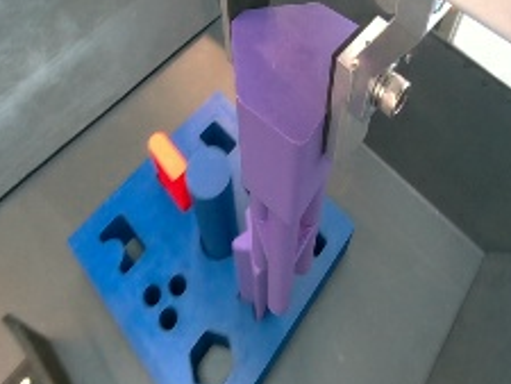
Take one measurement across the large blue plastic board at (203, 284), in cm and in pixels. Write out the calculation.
Real size ≈ 23.9 cm
Edge pixels: (94, 214), (287, 338)
Size in the image = √((287 - 94)² + (338 - 214)²) = 229 px
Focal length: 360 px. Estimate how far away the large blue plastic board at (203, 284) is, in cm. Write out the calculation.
Depth = focal length · real size / size in the image = 360 · 23.9 / 229 = 37.6 cm
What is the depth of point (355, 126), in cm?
11.8
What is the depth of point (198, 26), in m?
0.596
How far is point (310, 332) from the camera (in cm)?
40.0
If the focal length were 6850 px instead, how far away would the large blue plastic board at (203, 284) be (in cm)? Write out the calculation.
Depth = focal length · real size / size in the image = 6850 · 23.9 / 229 = 714.9 cm
